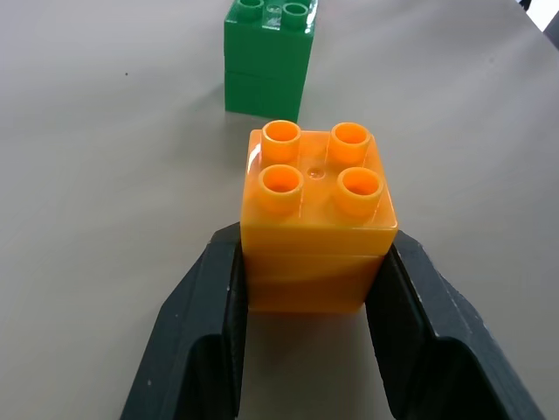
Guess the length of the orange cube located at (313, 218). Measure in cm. 4.6
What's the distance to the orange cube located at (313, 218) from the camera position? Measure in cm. 7.1
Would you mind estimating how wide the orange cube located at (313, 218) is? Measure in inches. 1.3
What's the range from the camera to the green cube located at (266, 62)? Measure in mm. 130
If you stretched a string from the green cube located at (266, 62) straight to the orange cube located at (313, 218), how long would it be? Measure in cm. 8.3
